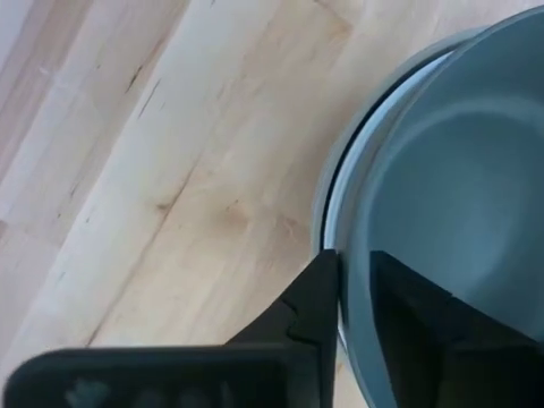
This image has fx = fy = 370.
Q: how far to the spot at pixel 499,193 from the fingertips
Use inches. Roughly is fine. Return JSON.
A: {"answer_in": 4}
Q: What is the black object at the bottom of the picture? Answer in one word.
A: Gripper
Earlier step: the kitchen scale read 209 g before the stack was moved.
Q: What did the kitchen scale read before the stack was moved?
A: 209 g
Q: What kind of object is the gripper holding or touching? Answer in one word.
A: Bowl
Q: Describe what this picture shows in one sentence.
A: A black gripper has its fingers on either side of the rim of a blue-grey bowl, which sits in a nested stack on a light wooden surface.
